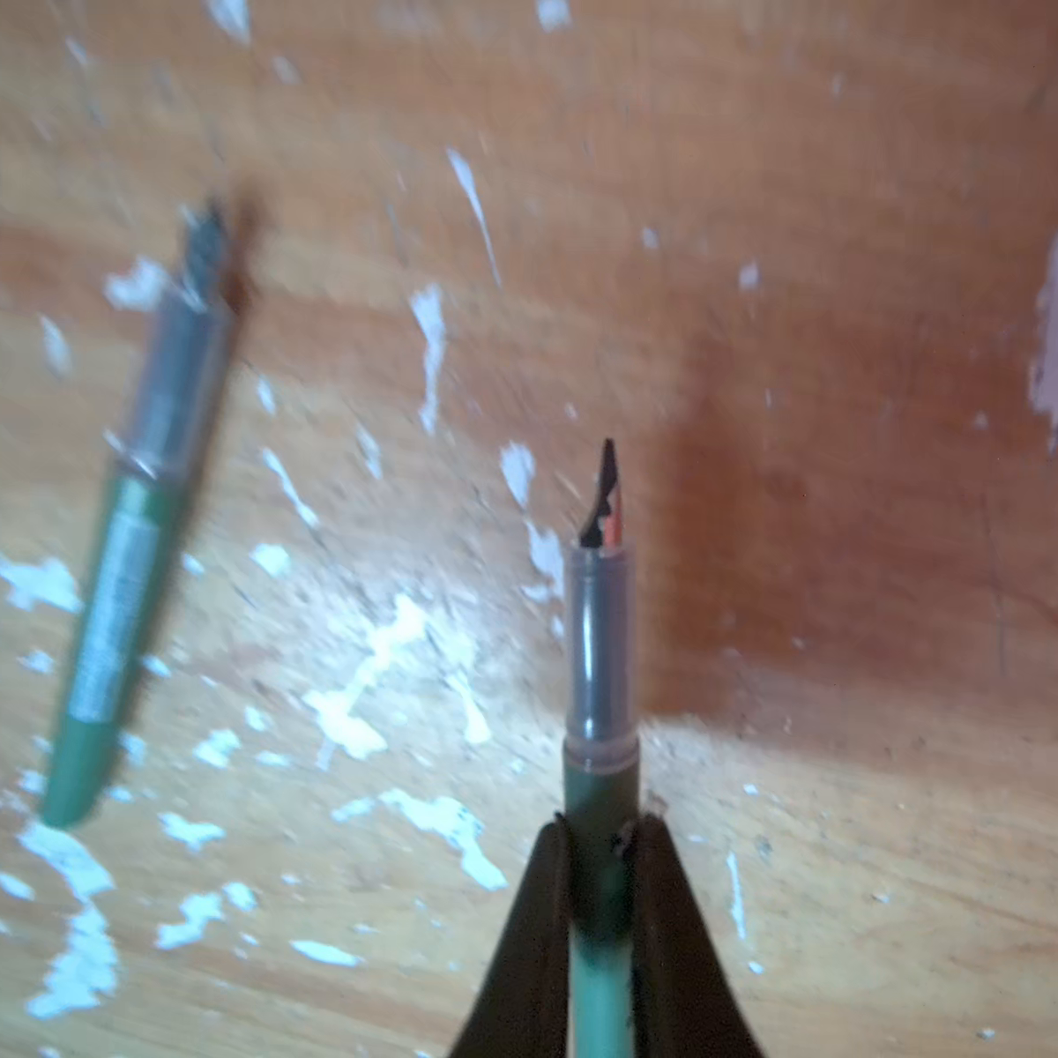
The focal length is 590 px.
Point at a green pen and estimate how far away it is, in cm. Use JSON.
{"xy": [155, 468], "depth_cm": 10.5}
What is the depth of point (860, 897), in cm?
12.4
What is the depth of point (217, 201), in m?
0.100
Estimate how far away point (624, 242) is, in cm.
9.7
